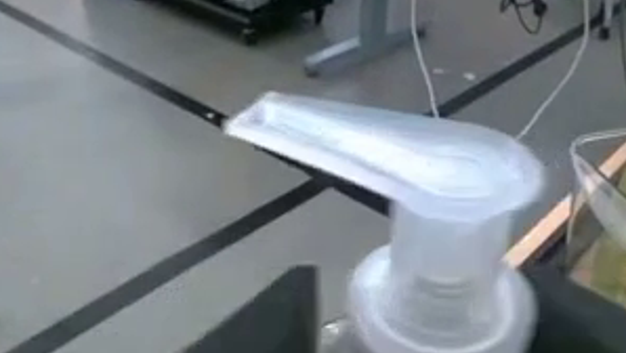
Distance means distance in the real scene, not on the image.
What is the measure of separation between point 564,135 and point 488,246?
2.351m

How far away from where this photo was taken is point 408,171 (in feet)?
0.261

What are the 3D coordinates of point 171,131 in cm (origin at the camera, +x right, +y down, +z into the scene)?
(-46.3, -14.9, 229.1)

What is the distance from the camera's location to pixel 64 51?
2.805 meters

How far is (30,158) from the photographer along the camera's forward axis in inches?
84.16

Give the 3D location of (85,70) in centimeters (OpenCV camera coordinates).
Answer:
(-86.7, -40.7, 267.5)

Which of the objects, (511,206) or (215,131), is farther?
(215,131)

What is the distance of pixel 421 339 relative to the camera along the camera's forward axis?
8.3 cm

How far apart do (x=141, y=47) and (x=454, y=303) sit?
114.84 inches

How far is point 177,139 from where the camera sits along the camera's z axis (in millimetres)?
2239

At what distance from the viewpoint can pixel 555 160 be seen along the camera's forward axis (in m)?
2.141

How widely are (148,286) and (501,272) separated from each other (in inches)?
64.98

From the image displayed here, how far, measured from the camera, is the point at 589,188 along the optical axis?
1.130 feet

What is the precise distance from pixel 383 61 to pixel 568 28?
97.3cm

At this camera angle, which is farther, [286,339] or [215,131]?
[215,131]

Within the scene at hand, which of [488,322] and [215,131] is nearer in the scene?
[488,322]

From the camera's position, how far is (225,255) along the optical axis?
69.09 inches

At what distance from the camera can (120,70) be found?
2.679 meters

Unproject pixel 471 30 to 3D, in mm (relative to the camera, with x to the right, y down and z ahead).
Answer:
(725, -663, 3050)

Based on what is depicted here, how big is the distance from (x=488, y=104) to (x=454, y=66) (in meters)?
0.327
